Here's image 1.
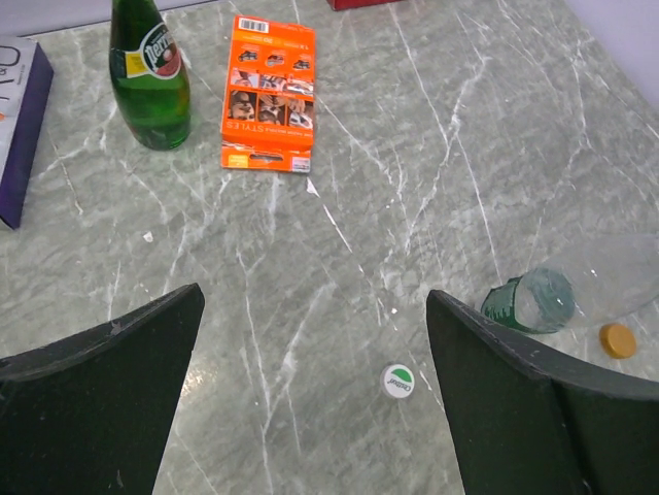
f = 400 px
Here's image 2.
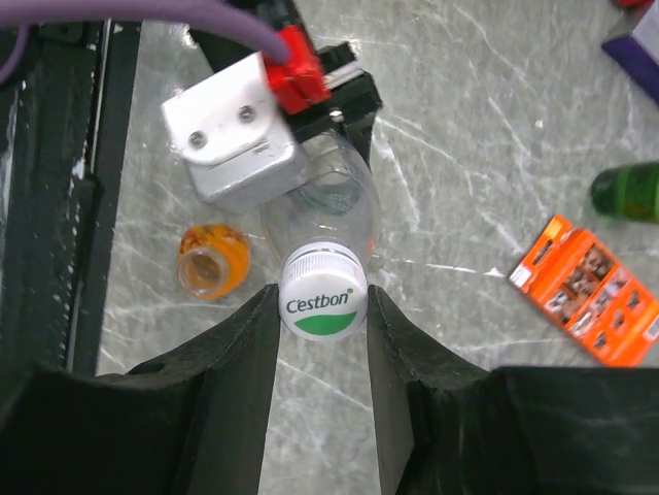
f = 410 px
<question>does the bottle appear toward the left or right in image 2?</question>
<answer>Left</answer>
